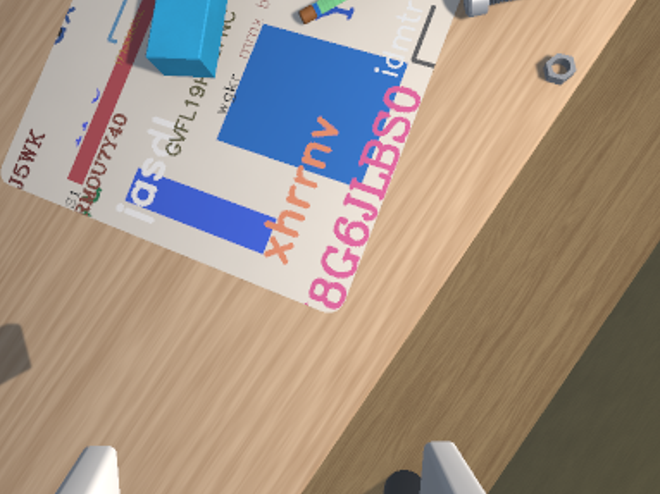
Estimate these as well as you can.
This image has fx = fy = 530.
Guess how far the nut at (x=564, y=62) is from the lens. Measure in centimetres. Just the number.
34.8

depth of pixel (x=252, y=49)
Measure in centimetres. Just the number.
38.2

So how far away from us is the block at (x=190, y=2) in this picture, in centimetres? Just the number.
35.8

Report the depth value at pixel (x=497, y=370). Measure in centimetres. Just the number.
113.2

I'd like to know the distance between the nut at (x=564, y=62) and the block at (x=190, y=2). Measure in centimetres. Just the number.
25.0

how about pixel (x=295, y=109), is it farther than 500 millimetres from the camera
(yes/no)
No.

